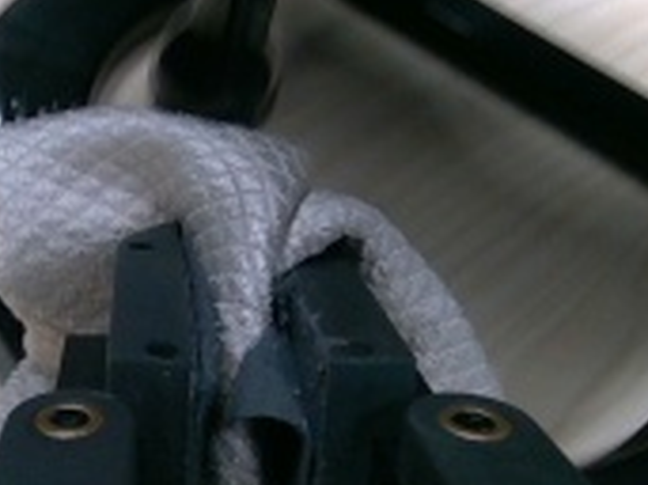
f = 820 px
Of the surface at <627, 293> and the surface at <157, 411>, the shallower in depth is the surface at <157, 411>.
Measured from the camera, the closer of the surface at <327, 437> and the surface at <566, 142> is the surface at <327, 437>.
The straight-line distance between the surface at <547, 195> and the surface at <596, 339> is 55 mm.
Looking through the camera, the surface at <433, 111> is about 293 mm away.
